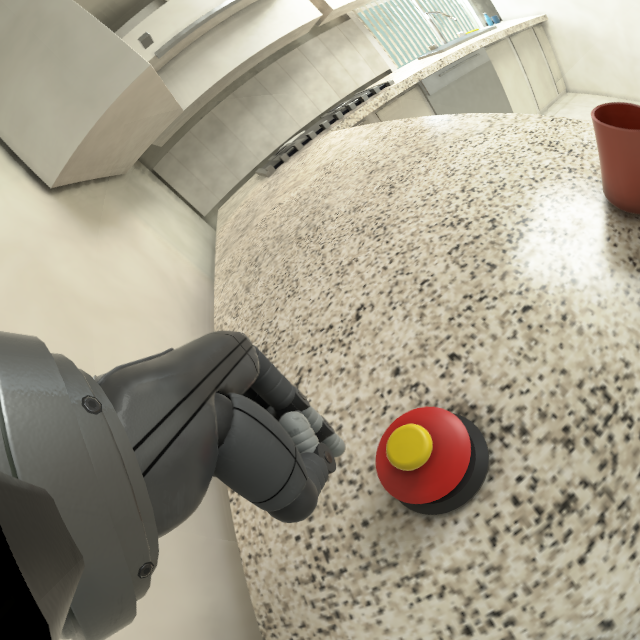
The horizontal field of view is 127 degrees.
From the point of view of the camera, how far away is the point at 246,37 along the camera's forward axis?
1154mm

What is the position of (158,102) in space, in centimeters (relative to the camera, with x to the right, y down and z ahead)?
(-64.2, -86.5, 79.3)

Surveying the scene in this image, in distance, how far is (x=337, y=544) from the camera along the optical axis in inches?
7.42

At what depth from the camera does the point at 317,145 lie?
46.38 inches

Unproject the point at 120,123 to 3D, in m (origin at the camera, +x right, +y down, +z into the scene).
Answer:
(-0.693, -0.683, 0.670)

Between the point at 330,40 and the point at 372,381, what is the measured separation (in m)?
2.712

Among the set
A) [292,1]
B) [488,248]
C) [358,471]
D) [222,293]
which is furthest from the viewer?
[292,1]

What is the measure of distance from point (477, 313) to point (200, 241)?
1.758 metres

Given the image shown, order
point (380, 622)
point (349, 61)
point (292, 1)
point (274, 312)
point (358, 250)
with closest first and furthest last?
1. point (380, 622)
2. point (358, 250)
3. point (274, 312)
4. point (292, 1)
5. point (349, 61)

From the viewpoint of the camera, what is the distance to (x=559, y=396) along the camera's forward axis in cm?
15.2

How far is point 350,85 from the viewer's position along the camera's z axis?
1.867 meters

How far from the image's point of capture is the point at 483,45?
114.4cm

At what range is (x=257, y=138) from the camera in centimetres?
191.8

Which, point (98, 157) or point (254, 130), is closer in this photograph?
point (98, 157)

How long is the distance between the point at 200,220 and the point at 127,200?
40.29 inches

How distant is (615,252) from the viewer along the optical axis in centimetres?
16.0

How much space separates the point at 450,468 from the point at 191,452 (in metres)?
0.149

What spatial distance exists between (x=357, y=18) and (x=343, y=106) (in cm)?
132.6

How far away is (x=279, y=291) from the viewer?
1.659 feet

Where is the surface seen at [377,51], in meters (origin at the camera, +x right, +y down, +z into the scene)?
(0.505, -2.356, 1.727)

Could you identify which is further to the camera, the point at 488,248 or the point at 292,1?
the point at 292,1

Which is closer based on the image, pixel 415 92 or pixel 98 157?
pixel 98 157

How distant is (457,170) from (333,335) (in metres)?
0.330
